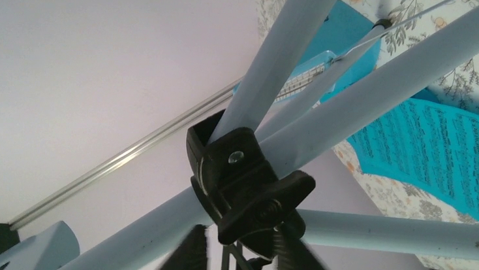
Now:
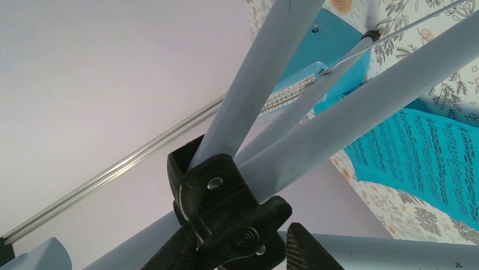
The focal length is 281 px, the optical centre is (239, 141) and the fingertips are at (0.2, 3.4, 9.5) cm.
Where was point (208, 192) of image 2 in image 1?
[228, 167]
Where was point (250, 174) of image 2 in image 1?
[269, 151]
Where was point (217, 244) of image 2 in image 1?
[240, 216]
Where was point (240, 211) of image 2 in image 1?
[262, 185]
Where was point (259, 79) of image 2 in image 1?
[285, 52]
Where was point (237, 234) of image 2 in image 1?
[260, 206]
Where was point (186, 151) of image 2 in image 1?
[207, 126]
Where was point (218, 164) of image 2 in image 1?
[240, 137]
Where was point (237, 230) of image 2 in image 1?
[260, 201]
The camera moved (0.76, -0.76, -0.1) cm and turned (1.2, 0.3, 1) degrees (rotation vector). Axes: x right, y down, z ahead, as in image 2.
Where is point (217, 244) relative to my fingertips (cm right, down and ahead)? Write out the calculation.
Same point in image 1: (240, 216)
Lens distortion: small
Without the rotation = (240, 216) rotated by (-1.2, -0.3, -1) degrees = (240, 222)
Disparity in x = 240 - 217 = 23 px
Pixels from centre = 240 - 239 = 1 px
Depth = (focal length · move right - pixels from centre · move ahead) / disparity = (281 · 0.76 - 1 · (-0.1)) / 23 = (213.56 - (-0.1)) / 23 = 213.66 / 23 = 9.3 cm
Right of the camera = (x - centre x) · depth / focal length = (217 - 239) · 9.3 / 281 = -0.7 cm
Down from the camera = (y - centre y) · depth / focal length = (244 - 141) · 9.3 / 281 = 3.4 cm
Offset = (right, down, depth) - fingertips = (-0.7, 3.4, 9.3) - (0.2, 3.4, 9.5) = (-0.9, 0.0, -0.2) cm
Between the fingers? yes
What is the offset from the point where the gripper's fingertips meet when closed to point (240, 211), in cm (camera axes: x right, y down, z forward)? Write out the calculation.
Same point in image 1: (262, 185)
Lens distortion: small
Without the rotation = (262, 185) rotated by (-1.2, -0.3, -1) degrees = (261, 191)
Disparity in x = 261 - 240 = 21 px
Pixels from centre = 261 - 239 = 22 px
Depth = (focal length · move right - pixels from centre · move ahead) / disparity = (281 · 0.76 - 22 · (-0.1)) / 21 = (213.56 - (-2.2)) / 21 = 215.76 / 21 = 10.3 cm
Right of the camera = (x - centre x) · depth / focal length = (240 - 239) · 10.3 / 281 = 0.0 cm
Down from the camera = (y - centre y) · depth / focal length = (211 - 141) · 10.3 / 281 = 2.6 cm
Offset = (right, down, depth) - fingertips = (0.0, 2.6, 10.3) - (0.2, 3.4, 9.5) = (-0.2, -0.8, 0.8) cm
Between the fingers? maybe
